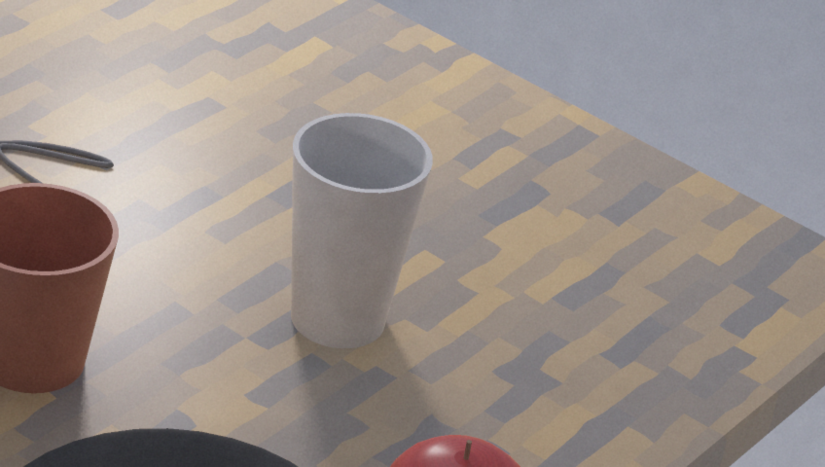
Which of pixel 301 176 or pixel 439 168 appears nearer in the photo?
pixel 301 176

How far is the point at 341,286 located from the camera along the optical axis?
1.377m

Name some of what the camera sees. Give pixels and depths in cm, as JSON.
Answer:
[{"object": "cup", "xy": [352, 223], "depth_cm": 134.9}]

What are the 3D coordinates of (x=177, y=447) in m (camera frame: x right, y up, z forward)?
(-0.114, -0.104, 1.295)

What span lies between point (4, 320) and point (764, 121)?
1782 millimetres

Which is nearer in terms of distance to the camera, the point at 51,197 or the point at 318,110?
the point at 51,197

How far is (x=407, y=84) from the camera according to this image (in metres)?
1.628

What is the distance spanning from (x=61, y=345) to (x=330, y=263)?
145 millimetres

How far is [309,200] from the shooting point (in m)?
1.353

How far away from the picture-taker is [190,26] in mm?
1648

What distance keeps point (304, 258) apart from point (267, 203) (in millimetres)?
133

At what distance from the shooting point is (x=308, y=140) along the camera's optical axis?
1380 mm

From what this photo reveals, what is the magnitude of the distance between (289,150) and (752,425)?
32.5 cm

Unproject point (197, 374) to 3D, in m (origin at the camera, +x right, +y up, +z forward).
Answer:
(-0.111, -0.073, 1.373)

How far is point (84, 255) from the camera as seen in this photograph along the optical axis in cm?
135.4

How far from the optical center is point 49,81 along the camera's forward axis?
157.7 centimetres

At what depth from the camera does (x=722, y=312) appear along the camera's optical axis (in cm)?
147.9

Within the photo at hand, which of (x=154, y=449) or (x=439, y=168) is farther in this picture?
(x=439, y=168)
